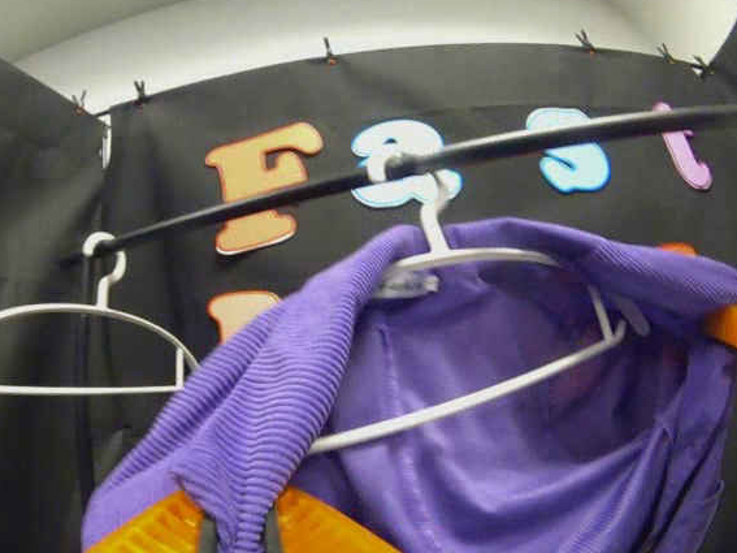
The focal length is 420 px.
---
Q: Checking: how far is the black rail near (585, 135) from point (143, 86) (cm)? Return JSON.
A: {"answer_cm": 123.0}
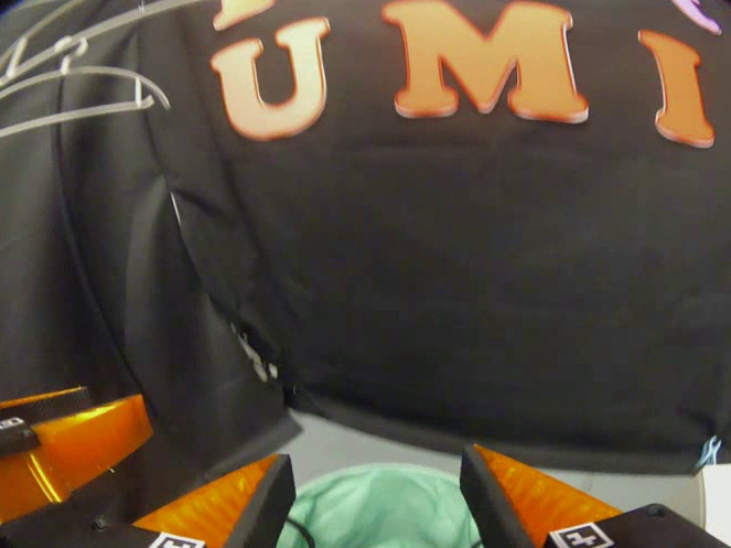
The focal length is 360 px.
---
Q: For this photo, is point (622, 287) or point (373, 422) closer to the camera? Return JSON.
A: {"answer": "point (622, 287)"}
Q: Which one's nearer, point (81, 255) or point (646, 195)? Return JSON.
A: {"answer": "point (646, 195)"}
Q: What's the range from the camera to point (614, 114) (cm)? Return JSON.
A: {"answer_cm": 49.9}
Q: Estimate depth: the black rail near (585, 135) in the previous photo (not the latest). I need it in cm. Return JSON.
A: {"answer_cm": 24.9}
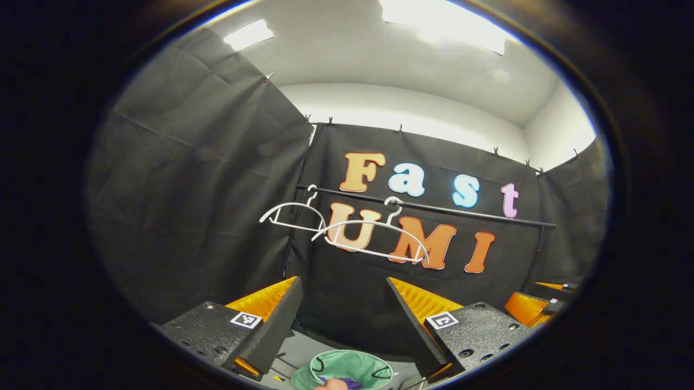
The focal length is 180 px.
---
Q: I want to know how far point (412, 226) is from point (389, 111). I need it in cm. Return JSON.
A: {"answer_cm": 132.6}
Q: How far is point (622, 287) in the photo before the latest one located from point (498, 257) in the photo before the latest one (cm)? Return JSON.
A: {"answer_cm": 29.1}
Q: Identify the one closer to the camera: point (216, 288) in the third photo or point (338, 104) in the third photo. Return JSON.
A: {"answer": "point (216, 288) in the third photo"}
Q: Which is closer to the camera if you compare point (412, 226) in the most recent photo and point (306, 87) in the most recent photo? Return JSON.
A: {"answer": "point (412, 226) in the most recent photo"}
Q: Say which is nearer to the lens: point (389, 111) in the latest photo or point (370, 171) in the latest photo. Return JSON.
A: {"answer": "point (370, 171) in the latest photo"}
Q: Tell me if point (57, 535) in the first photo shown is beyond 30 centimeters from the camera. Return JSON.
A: {"answer": true}
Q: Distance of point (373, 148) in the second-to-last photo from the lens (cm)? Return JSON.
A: {"answer_cm": 67.9}
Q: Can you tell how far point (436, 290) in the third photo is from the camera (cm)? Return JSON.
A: {"answer_cm": 78.7}
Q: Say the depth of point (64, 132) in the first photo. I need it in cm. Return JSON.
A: {"answer_cm": 80.8}
